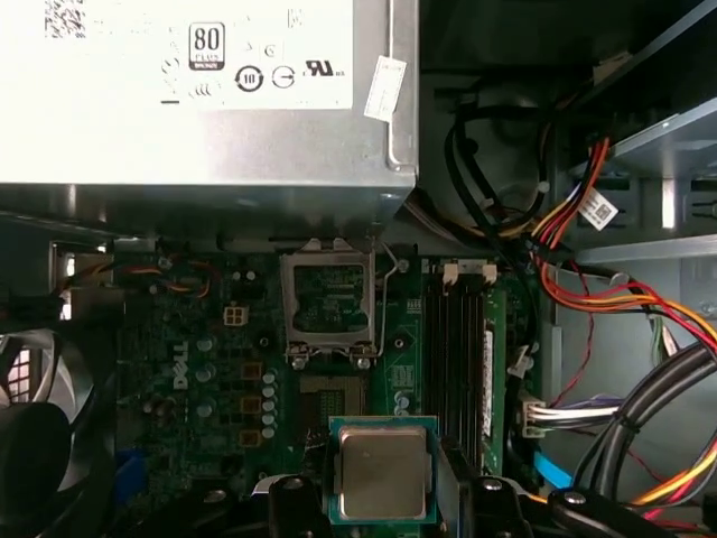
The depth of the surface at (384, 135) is 11cm.
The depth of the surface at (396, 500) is 15cm.
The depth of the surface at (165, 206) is 14cm.
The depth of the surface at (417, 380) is 25cm.
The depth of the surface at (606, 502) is 10cm.
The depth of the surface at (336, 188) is 11cm.
